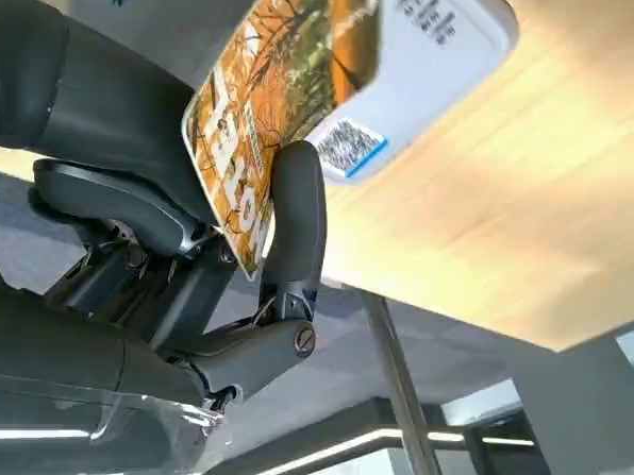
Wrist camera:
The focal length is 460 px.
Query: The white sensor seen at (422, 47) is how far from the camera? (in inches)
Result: I'd estimate 5.8 inches.
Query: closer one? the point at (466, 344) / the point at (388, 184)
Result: Closer: the point at (388, 184)
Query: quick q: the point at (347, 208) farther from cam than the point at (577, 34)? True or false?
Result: true
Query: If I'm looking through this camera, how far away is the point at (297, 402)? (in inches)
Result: Roughly 107.0 inches.
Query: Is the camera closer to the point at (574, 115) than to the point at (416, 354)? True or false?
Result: true
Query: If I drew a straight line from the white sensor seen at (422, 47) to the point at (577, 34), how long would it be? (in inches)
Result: approx 3.4 inches
